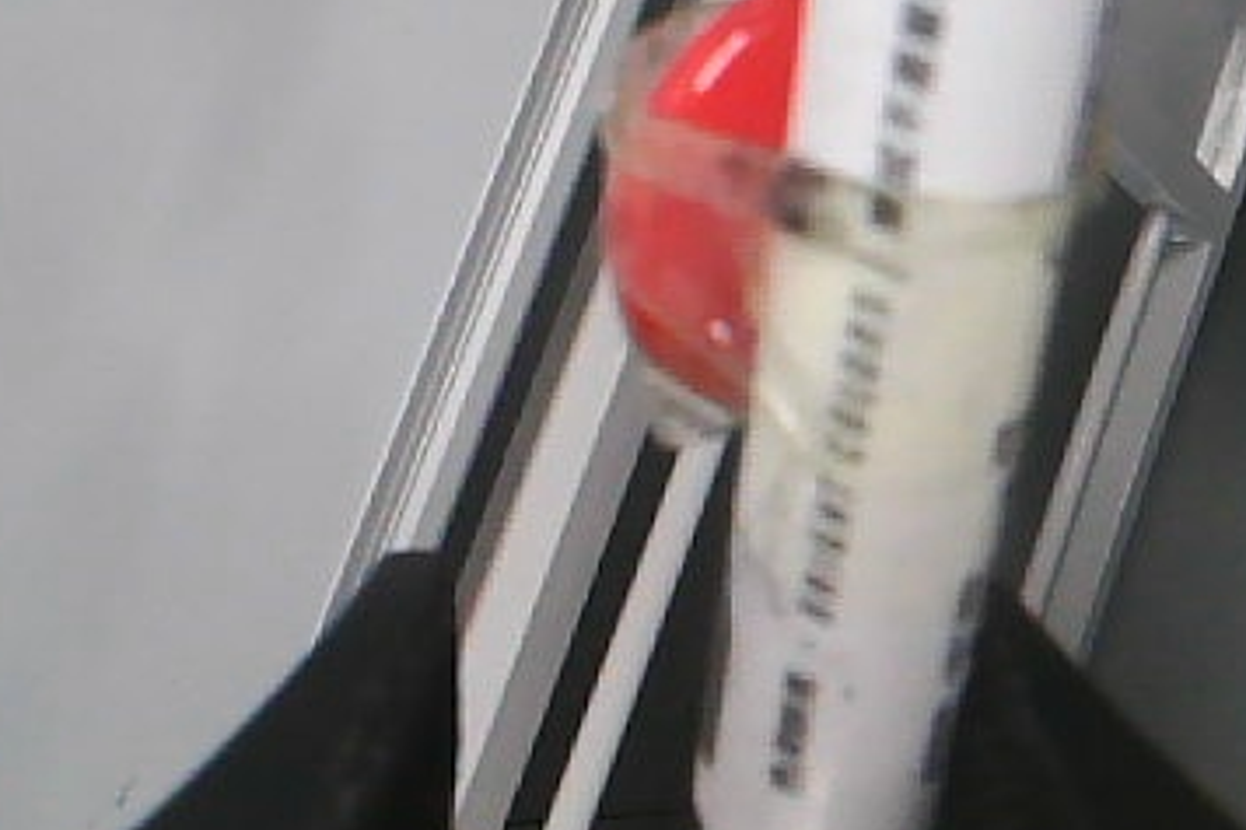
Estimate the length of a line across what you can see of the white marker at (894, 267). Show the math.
Real span ≈ 1.4 cm
Edges: (770, 249), (1051, 291)
Apparent span = sqrt((1051 - 770)^2 + (291 - 249)^2) = 284 px
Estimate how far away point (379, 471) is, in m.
0.306
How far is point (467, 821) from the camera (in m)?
0.350
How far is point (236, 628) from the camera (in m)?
0.287
